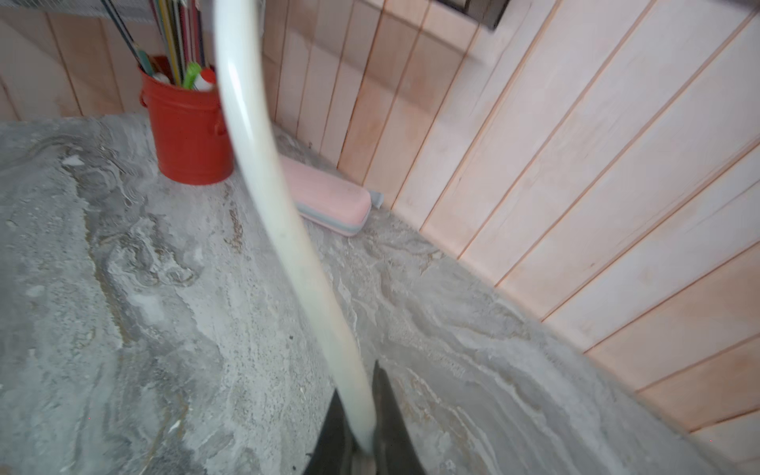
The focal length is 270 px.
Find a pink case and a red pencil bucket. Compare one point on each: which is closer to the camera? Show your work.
Pink case: pixel (333, 202), depth ≈ 35.3 cm
Red pencil bucket: pixel (193, 147), depth ≈ 31.9 cm
Comparison: 31.9 < 35.3
Closer: red pencil bucket
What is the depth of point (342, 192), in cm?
36.6
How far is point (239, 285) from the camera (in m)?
0.272
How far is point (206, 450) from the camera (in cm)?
18.1
